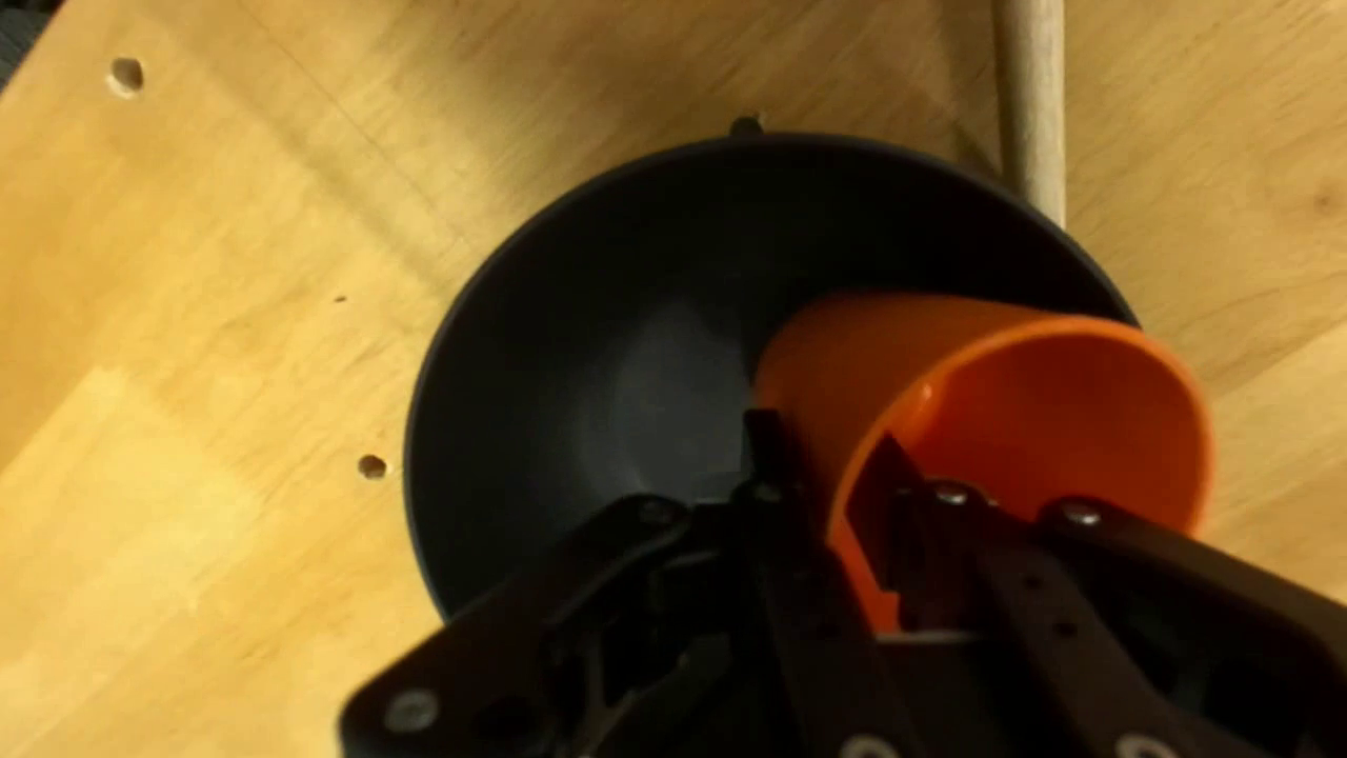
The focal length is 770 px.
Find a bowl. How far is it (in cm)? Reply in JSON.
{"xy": [547, 337], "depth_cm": 20.4}
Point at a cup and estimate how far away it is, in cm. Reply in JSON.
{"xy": [1064, 412], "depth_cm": 18.4}
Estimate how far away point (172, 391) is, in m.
0.25
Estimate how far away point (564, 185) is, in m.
0.22
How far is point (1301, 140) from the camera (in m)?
0.20
